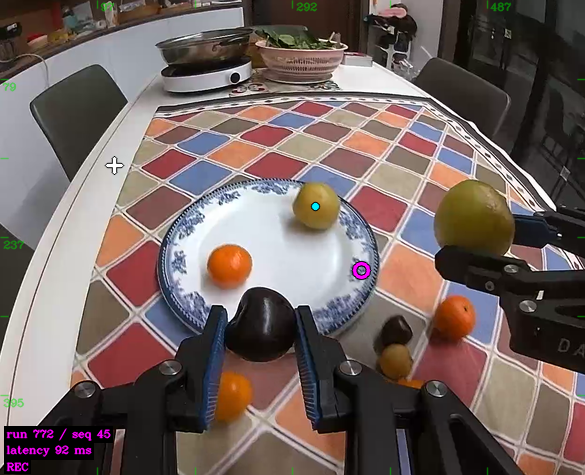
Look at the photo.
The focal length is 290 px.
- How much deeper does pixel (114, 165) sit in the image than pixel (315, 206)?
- 13.0 cm.
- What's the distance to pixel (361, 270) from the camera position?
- 26.5 cm.
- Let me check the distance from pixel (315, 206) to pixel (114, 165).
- 36.1 cm.
